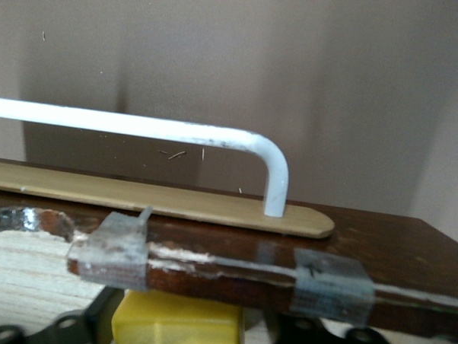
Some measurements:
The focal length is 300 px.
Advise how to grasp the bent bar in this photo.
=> Close the gripper around the straight part of the bar, keeping clear of the base beneath it.
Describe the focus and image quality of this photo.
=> The photo is somewhat soft and grainy, with no very crisp detail.
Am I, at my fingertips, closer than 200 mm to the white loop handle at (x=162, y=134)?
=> yes
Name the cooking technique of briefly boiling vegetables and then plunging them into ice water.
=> Blanching
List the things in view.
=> A white bent bar on a tan strip, a dark brown surface with pieces of tape, a yellow object, some black parts and a greyish wall or panel.
